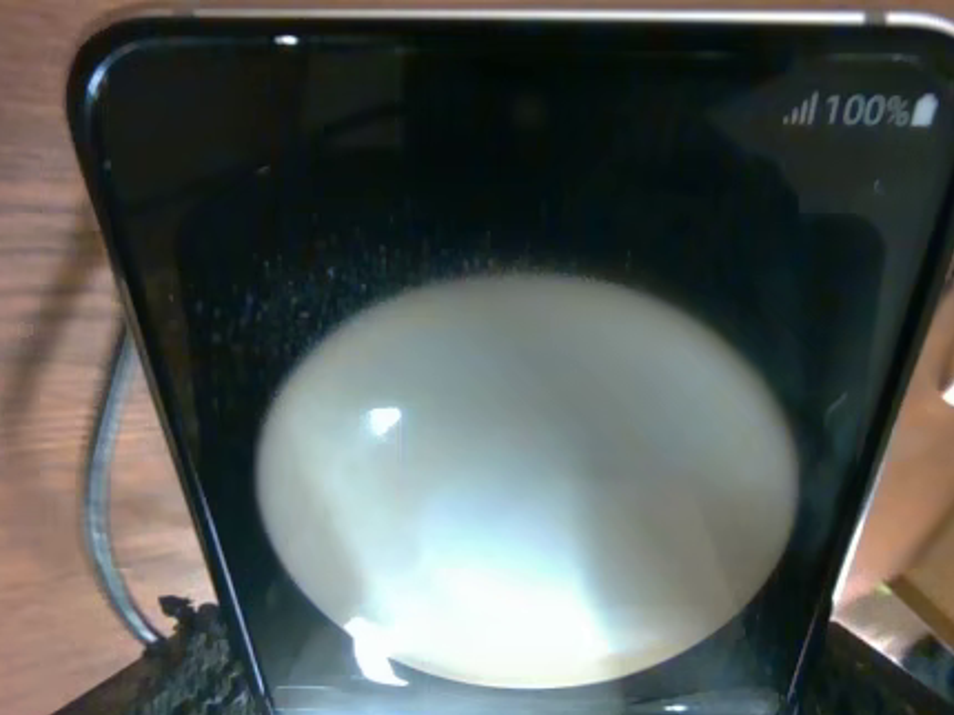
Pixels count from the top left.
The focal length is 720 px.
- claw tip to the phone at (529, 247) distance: 2.2 inches
